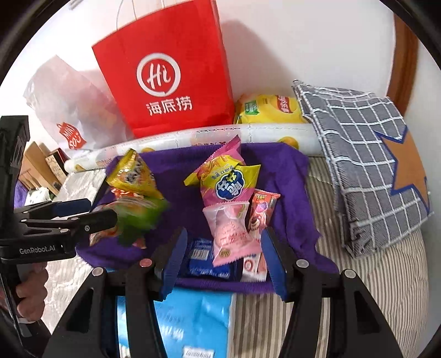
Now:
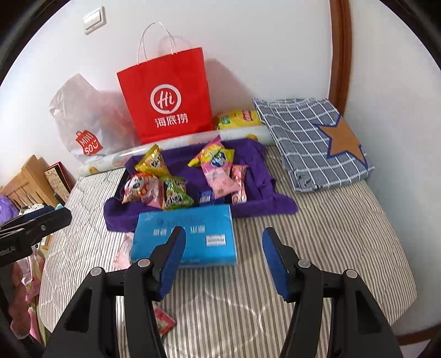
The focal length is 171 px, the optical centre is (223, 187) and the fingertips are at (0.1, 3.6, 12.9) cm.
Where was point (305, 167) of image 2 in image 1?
[367, 215]
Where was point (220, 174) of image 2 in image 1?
[229, 220]
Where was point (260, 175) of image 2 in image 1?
[296, 218]
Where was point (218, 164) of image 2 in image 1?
[228, 193]
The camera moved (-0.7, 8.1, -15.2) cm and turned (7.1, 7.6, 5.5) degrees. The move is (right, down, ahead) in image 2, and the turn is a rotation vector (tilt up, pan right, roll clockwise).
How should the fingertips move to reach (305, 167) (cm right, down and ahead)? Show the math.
Same point in image 1: (367, 215)
Lens distortion: too large to triangulate
Estimated depth ≈ 32.3 cm
Right of the camera ≈ 16.9 cm
Down from the camera ≈ -4.1 cm
Offset = (right, down, depth) − fingertips = (16.9, -4.1, 32.3) − (0.1, 3.6, 12.9) = (16.8, -7.7, 19.4) cm
Would closing now pinch that exact spot? no
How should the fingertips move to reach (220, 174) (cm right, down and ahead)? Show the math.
Same point in image 1: (229, 220)
Lens distortion: small
Without the rotation = (229, 220) rotated by (-7.1, -7.6, -5.5) degrees = (210, 243)
Disparity in y = 243 − 174 = 69 px
Pixels from centre = 243 − 187 = 56 px
Depth = (focal length × move down − pixels from centre × move ahead) / disparity = (171 × 8.1 − 56 × (-15.2)) / 69 = (1385.1 − (-851.2)) / 69 = 2236.3 / 69 = 32.4 cm
Right of the camera = (x − centre x) × depth / focal length = (220 − 223) × 32.4 / 171 = -0.6 cm
Down from the camera = (y − centre y) × depth / focal length = (174 − 187) × 32.4 / 171 = -2.5 cm
Offset = (right, down, depth) − fingertips = (-0.6, -2.5, 32.4) − (0.1, 3.6, 12.9) = (-0.7, -6.1, 19.5) cm
Would closing now pinch that exact spot? no
